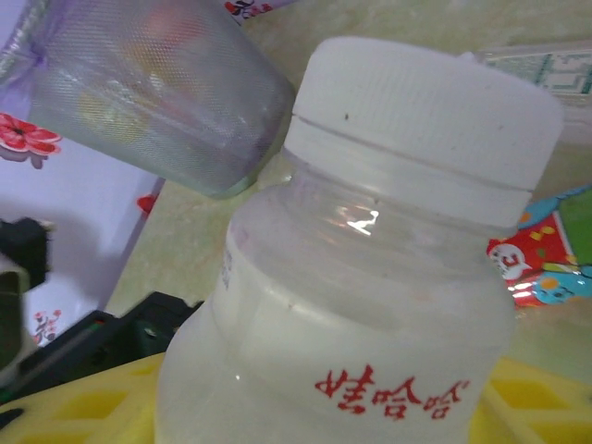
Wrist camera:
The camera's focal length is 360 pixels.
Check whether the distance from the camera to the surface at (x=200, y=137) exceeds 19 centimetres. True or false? true
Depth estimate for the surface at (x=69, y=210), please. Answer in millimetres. Looks like 639 millimetres.
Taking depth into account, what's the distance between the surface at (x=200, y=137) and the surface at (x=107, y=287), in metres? 0.463 metres or so.
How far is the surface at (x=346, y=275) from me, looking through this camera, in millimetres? About 62 millimetres from the camera.
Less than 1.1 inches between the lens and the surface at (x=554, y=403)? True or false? false
